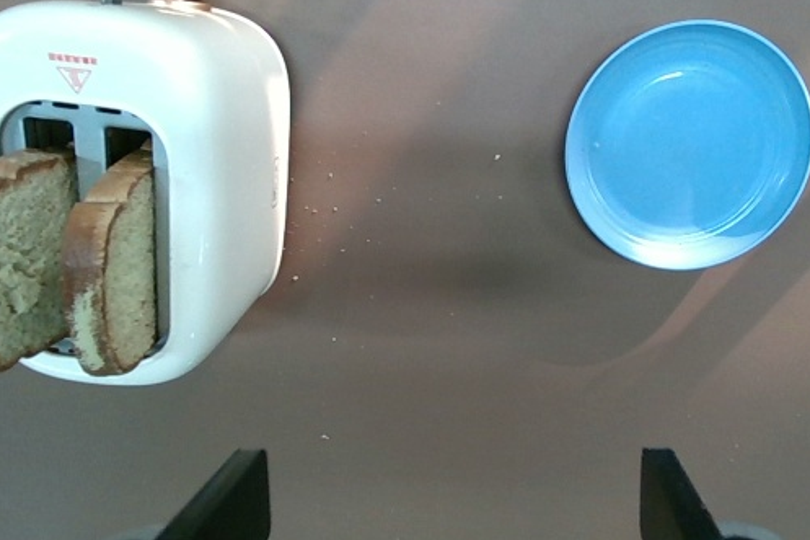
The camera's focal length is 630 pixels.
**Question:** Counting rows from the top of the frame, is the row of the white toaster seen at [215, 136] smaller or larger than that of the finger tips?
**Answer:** smaller

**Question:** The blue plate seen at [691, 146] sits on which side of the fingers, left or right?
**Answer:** right

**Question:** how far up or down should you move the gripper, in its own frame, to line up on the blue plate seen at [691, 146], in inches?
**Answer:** up by 3.7 in

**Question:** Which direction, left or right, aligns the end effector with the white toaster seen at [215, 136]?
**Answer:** left

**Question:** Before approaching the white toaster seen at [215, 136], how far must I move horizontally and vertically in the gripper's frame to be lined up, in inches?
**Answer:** left by 5.8 in, up by 3.7 in

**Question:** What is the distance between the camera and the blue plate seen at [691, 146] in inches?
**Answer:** approximately 20.3 in

